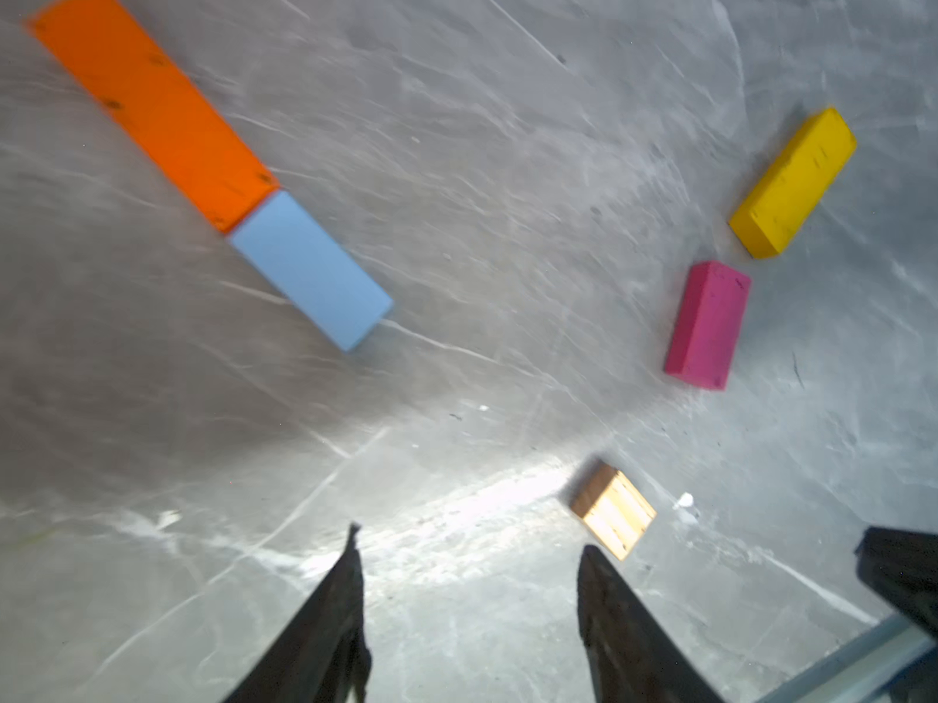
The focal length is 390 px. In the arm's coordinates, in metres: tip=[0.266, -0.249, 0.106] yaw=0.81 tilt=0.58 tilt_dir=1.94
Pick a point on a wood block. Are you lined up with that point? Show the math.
Wood block: at (613, 510)
Where the gripper would land: (422, 471)
Error right in the image ~ 0.091 m
Error up in the image ~ -0.021 m
Image right, in the arm's axes = (cos(yaw), sin(yaw)) = (cos(0.81), sin(0.81)) = (0.689, 0.724)
Image up, in the arm's axes = (-sin(yaw), cos(yaw)) = (-0.724, 0.689)
Move = error right * image right + error up * image up = 0.091 * (0.689, 0.724) + (-0.021) * (-0.724, 0.689) = (0.078, 0.051) m
Target = tip + move = (0.266, -0.249) + (0.078, 0.051) = (0.344, -0.198) m
Distance to move = sqrt(0.078**2 + 0.051**2) = 0.093 m
Lined up (within 0.02 m)? 0.093 >= 0.02, so no
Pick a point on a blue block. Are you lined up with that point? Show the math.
Blue block: at (311, 271)
Where the gripper would land: (422, 471)
Error right in the image ~ -0.048 m
Error up in the image ~ 0.080 m
Image right, in the arm's axes = (cos(yaw), sin(yaw)) = (cos(0.81), sin(0.81)) = (0.689, 0.724)
Image up, in the arm's axes = (-sin(yaw), cos(yaw)) = (-0.724, 0.689)
Move = error right * image right + error up * image up = -0.048 * (0.689, 0.724) + 0.080 * (-0.724, 0.689) = (-0.091, 0.020) m
Target = tip + move = (0.266, -0.249) + (-0.091, 0.020) = (0.175, -0.229) m
Distance to move = sqrt((-0.091)**2 + 0.020**2) = 0.093 m
Lined up (within 0.02 m)? 0.093 >= 0.02, so no
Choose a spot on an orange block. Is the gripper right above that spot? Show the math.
Orange block: at (153, 110)
Where the gripper would land: (422, 471)
Error right in the image ~ -0.103 m
Error up in the image ~ 0.134 m
Image right, in the arm's axes = (cos(yaw), sin(yaw)) = (cos(0.81), sin(0.81)) = (0.689, 0.724)
Image up, in the arm's axes = (-sin(yaw), cos(yaw)) = (-0.724, 0.689)
Move = error right * image right + error up * image up = -0.103 * (0.689, 0.724) + 0.134 * (-0.724, 0.689) = (-0.168, 0.018) m
Target = tip + move = (0.266, -0.249) + (-0.168, 0.018) = (0.098, -0.231) m
Distance to move = sqrt((-0.168)**2 + 0.018**2) = 0.169 m
Lined up (within 0.02 m)? 0.169 >= 0.02, so no
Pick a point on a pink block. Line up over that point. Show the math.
Pink block: at (708, 326)
Where the gripper would land: (422, 471)
Error right in the image ~ 0.149 m
Error up in the image ~ 0.066 m
Image right, in the arm's axes = (cos(yaw), sin(yaw)) = (cos(0.81), sin(0.81)) = (0.689, 0.724)
Image up, in the arm's axes = (-sin(yaw), cos(yaw)) = (-0.724, 0.689)
Move = error right * image right + error up * image up = 0.149 * (0.689, 0.724) + 0.066 * (-0.724, 0.689) = (0.055, 0.153) m
Target = tip + move = (0.266, -0.249) + (0.055, 0.153) = (0.321, -0.096) m
Distance to move = sqrt(0.055**2 + 0.153**2) = 0.163 m
Lined up before moving (within 0.02 m)? 0.163 >= 0.02, so no
